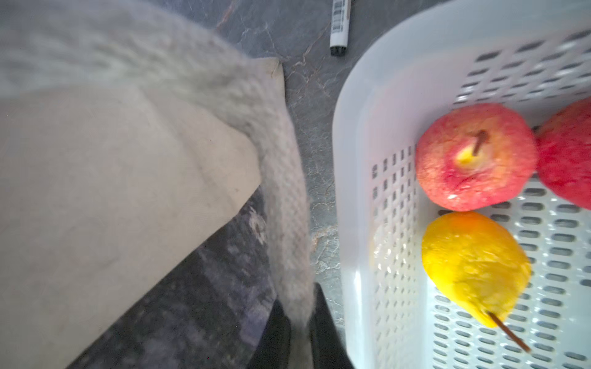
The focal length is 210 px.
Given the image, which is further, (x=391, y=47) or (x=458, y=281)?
(x=458, y=281)

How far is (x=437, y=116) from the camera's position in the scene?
0.127 m

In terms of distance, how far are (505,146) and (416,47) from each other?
0.074 meters

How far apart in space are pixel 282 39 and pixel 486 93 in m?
0.170

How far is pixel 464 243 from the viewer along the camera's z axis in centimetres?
12.5

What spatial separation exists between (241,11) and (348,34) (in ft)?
0.407

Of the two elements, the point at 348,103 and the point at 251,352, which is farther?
the point at 251,352

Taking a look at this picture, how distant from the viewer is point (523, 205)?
14.2 cm

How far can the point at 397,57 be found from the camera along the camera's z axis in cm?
7.3

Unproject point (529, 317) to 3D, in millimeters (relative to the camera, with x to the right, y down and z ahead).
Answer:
(173, 98, 155)

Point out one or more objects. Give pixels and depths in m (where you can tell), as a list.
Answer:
- marker pen [339, 28]: 0.165 m
- woven strap handle [281, 191]

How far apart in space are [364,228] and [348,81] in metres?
0.062

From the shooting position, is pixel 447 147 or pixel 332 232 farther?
pixel 332 232

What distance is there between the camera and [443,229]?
138mm

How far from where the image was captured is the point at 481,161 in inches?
4.23

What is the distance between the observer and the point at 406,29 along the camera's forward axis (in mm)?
70

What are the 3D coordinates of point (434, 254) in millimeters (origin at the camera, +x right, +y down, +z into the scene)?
(90, 47, 137)

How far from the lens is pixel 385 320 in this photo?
0.423 ft
